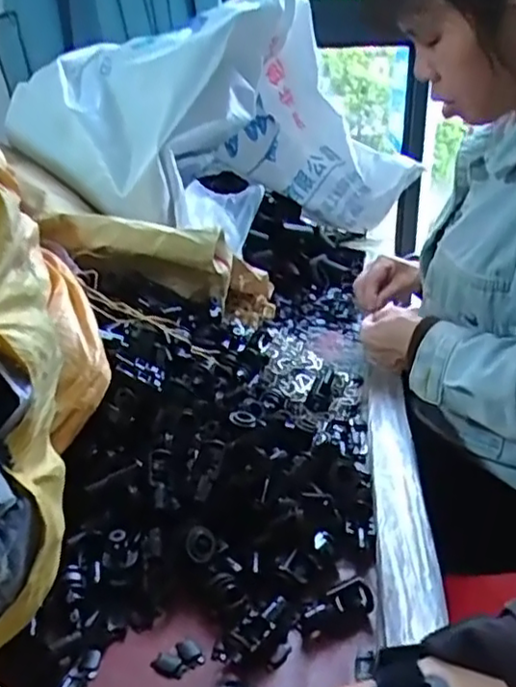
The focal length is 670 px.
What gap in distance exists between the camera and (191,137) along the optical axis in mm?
1111

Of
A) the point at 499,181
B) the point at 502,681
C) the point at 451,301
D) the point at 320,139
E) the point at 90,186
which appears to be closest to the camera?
the point at 502,681

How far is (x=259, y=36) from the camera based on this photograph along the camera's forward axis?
1.027 meters

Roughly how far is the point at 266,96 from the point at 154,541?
95.5cm

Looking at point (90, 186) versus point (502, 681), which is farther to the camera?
point (90, 186)

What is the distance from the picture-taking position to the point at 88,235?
2.707ft

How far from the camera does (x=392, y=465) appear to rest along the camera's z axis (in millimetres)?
639

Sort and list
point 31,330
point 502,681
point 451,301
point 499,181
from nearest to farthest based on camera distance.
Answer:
point 502,681, point 31,330, point 499,181, point 451,301

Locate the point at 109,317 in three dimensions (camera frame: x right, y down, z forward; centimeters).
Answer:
(-16.8, -3.0, 75.4)

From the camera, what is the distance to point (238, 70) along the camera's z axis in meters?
1.030

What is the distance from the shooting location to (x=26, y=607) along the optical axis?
1.302ft

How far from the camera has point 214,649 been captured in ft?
1.500

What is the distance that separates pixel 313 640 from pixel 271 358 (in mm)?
391

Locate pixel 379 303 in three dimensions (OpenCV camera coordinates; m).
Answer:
(0.162, -0.053, 0.895)

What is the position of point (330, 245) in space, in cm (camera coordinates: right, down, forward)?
(13.3, -17.9, 123.2)

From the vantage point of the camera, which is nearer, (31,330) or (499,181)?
(31,330)

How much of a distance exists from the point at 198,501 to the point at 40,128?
0.699 meters

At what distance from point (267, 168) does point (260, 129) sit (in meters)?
0.071

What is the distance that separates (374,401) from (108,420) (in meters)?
0.318

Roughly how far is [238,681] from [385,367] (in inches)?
18.53

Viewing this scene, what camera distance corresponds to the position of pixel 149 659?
1.485 ft

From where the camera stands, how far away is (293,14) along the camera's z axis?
107.5 centimetres

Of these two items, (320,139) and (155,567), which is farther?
(320,139)
